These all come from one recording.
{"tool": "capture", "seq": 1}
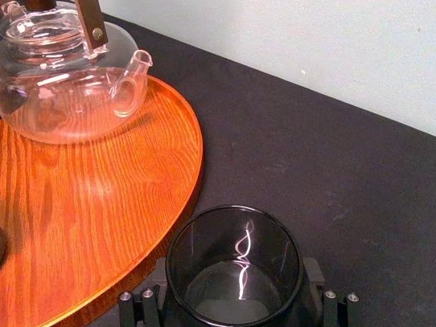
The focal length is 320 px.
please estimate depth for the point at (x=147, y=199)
about 25.3 cm
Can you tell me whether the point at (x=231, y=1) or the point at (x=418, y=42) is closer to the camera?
the point at (x=418, y=42)
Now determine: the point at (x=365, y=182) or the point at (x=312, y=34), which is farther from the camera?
the point at (x=312, y=34)
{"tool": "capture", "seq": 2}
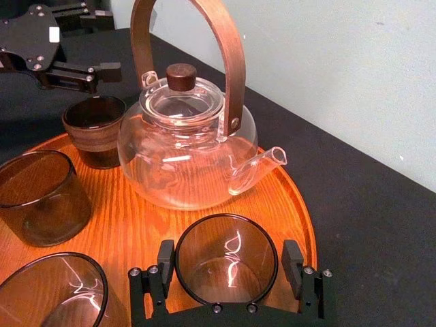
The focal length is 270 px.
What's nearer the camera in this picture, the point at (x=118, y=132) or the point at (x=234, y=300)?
the point at (x=234, y=300)
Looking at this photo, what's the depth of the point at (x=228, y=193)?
about 25.2 cm
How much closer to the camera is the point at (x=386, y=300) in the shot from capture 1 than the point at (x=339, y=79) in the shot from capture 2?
15.4 cm
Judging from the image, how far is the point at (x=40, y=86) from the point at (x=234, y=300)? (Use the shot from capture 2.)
about 26.2 cm
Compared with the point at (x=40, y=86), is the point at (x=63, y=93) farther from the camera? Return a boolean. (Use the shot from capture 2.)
true
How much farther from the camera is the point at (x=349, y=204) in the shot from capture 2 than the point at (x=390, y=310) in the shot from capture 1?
9.9 cm
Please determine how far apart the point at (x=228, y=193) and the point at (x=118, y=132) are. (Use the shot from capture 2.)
about 12.5 cm
